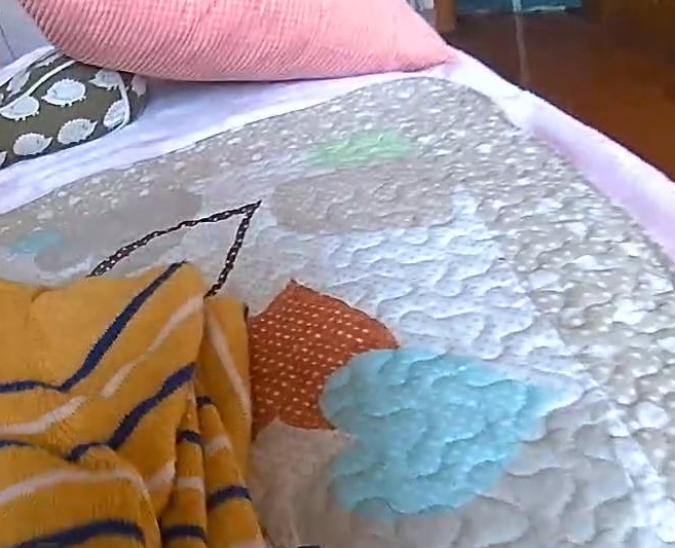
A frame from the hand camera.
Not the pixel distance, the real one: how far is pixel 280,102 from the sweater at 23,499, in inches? The distance separating pixel 280,102 and the sweater at 23,499 is roughly 19.5 inches.
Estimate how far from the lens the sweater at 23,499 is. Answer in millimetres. From the viewpoint of this photo, the sweater at 23,499 is 159 millimetres away.
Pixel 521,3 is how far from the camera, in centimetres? Pixel 521,3 has a depth from the camera of 284.5 centimetres.
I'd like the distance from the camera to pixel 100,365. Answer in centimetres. The distance between the lens and pixel 100,365 is 21.8 centimetres.
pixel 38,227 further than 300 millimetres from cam yes
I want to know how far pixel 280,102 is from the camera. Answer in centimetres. Pixel 280,102 has a depth from the camera of 59.6 centimetres.
